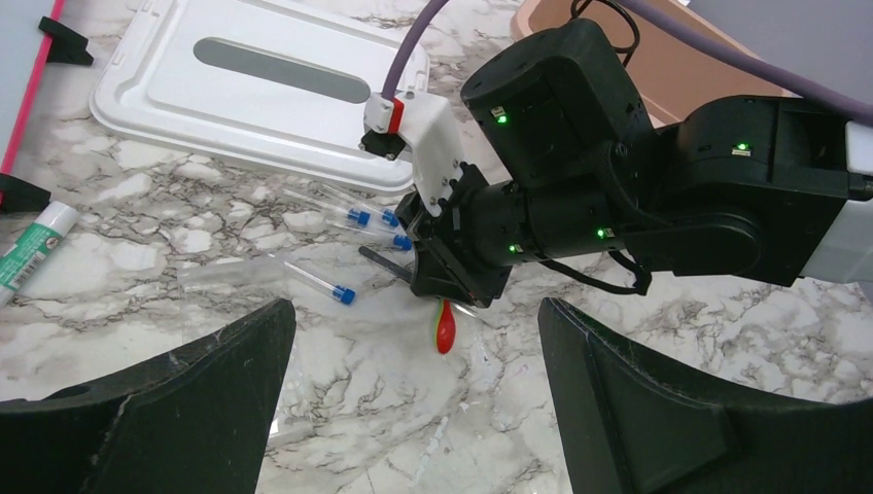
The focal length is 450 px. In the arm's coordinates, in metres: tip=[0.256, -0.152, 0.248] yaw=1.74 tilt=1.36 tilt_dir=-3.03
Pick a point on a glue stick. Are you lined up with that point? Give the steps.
Glue stick: pixel (43, 234)
Going straight down, the gripper lands at: (339, 409)
Error right in the image ≈ -0.223 m
Error up in the image ≈ 0.107 m
Image right, in the arm's axes = (cos(yaw), sin(yaw)) = (cos(1.74), sin(1.74)) = (-0.168, 0.986)
Image up, in the arm's axes = (-sin(yaw), cos(yaw)) = (-0.986, -0.168)
Move = error right × image right + error up × image up = -0.223 × (-0.168, 0.986) + 0.107 × (-0.986, -0.168) = (-0.068, -0.238) m
Goal = tip + move = (0.256, -0.152) + (-0.068, -0.238) = (0.188, -0.390) m
Length of the move = √((-0.068)² + (-0.238)²) = 0.248 m
Lined up (within 0.02 m)? 0.248 ≥ 0.02, so no
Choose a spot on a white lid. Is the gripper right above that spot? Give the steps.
White lid: pixel (246, 93)
Going straight down, the gripper lands at: (339, 409)
Error right in the image ≈ -0.118 m
Error up in the image ≈ 0.278 m
Image right, in the arm's axes = (cos(yaw), sin(yaw)) = (cos(1.74), sin(1.74)) = (-0.168, 0.986)
Image up, in the arm's axes = (-sin(yaw), cos(yaw)) = (-0.986, -0.168)
Move = error right × image right + error up × image up = -0.118 × (-0.168, 0.986) + 0.278 × (-0.986, -0.168) = (-0.254, -0.163) m
Goal = tip + move = (0.256, -0.152) + (-0.254, -0.163) = (0.002, -0.315) m
Length of the move = √((-0.254)² + (-0.163)²) = 0.302 m
Lined up (within 0.02 m)? 0.302 ≥ 0.02, so no
